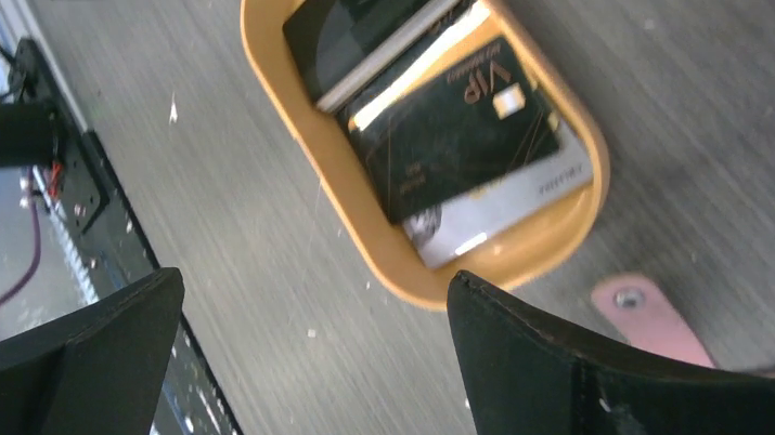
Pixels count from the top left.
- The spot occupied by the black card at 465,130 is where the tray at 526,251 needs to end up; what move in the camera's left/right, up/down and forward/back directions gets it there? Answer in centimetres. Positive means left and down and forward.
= [2, -5, 1]
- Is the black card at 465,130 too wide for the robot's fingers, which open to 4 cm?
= Yes
